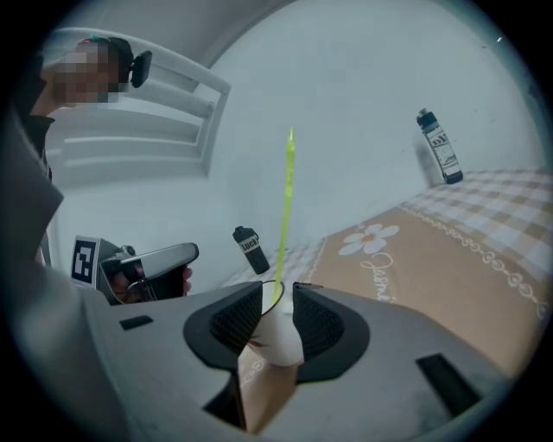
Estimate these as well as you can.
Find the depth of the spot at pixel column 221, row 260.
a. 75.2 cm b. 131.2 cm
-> a
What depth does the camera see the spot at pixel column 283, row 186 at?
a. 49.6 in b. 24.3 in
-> b
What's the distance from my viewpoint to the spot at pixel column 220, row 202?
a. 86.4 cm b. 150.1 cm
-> a
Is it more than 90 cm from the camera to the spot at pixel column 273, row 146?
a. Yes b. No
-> b
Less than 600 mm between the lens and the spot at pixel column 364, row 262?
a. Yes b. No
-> a
